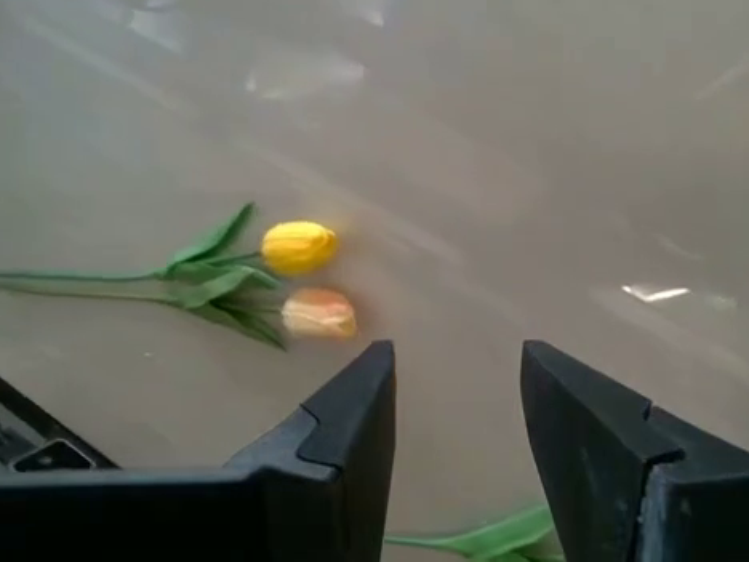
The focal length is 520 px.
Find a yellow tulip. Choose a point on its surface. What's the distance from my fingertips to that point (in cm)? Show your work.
Where the fingertips would meet: at (469, 361), depth ≈ 10.9 cm
Yellow tulip: at (298, 247), depth ≈ 31.0 cm
Ahead = object depth − fingertip depth = 31.0 − 10.9 = 20.1 cm
Right of the fingertips ≈ -8.3 cm
Down from the fingertips ≈ -3.4 cm
Distance = √(ahead² + right² + down²) = √(20.1² + (-8.3)² + (-3.4)²) = 22.0 cm
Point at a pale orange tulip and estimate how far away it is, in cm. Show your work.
Position in the image: (319, 313)
Edge pixels: (280, 313), (354, 313)
Span in pixels = 354 − 280 = 74 px
Physical span ≈ 4.8 cm
Depth = focal length × physical span / span in pixels = 520 × 4.8 / 74 = 33.7 cm
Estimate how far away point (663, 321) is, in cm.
29.1
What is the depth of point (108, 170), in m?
0.394
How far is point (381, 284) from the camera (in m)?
0.339
